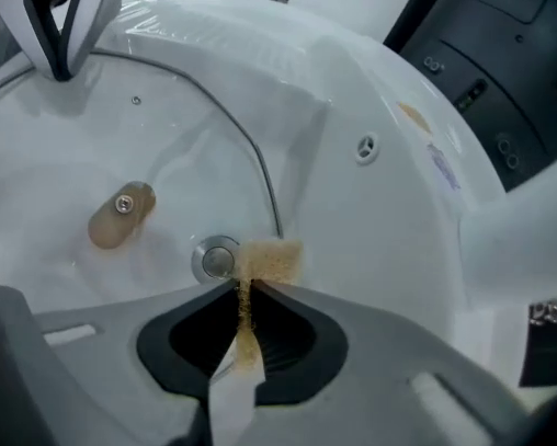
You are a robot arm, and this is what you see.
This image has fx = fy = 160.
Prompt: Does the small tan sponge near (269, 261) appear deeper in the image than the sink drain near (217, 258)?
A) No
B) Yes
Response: A

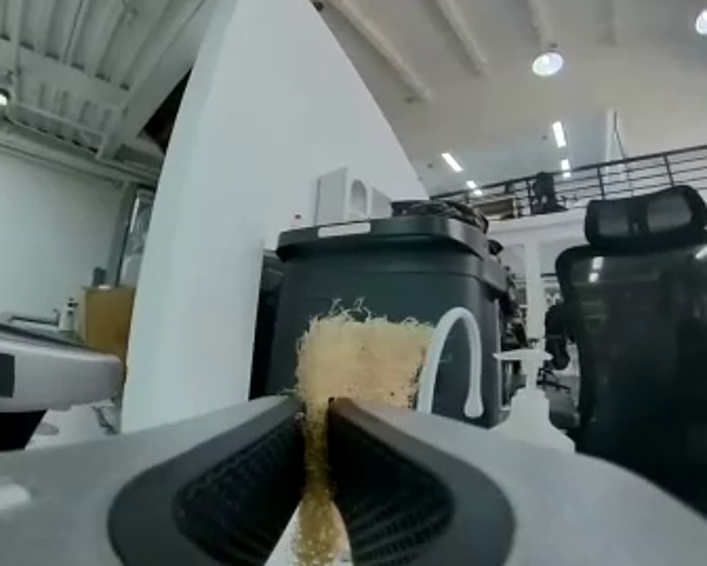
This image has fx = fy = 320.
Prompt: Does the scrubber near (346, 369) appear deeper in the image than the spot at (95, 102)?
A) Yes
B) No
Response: B

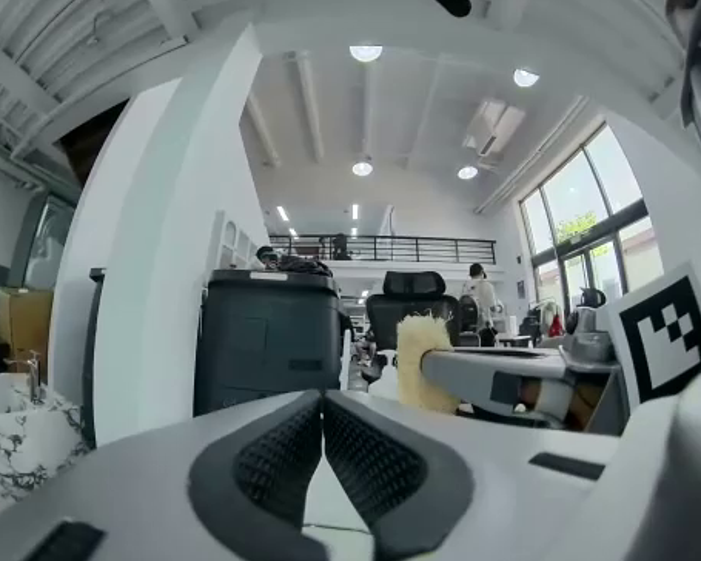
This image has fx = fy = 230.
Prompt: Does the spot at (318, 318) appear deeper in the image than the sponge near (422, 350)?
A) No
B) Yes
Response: B

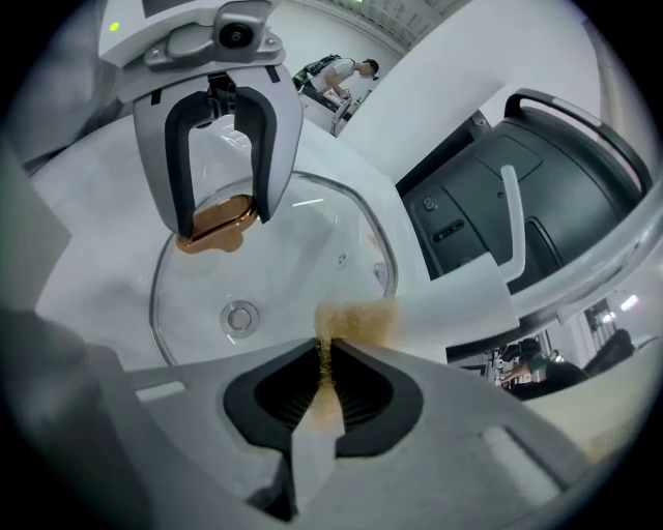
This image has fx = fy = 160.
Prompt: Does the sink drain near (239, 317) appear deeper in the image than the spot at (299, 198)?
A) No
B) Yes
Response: A

